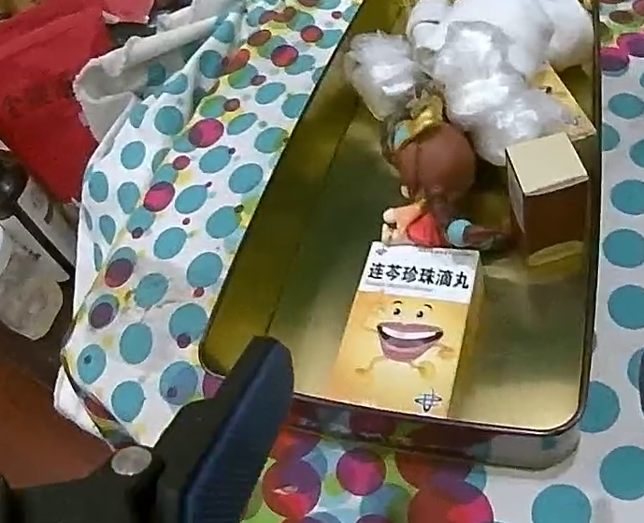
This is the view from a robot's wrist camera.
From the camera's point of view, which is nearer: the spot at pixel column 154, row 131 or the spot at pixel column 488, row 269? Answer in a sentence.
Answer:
The spot at pixel column 488, row 269 sits closer.
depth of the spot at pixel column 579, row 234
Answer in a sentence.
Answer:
It's roughly 24.4 centimeters from the lens.
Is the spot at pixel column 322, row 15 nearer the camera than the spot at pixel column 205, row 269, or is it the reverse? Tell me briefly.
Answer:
The spot at pixel column 205, row 269, it seems.
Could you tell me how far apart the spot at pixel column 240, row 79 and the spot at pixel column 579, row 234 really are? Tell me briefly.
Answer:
Estimated: 28.7 centimeters.
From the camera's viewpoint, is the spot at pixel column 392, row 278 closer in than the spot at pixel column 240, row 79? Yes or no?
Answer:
Yes
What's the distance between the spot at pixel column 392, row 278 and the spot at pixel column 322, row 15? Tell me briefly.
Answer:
roughly 28.4 centimeters
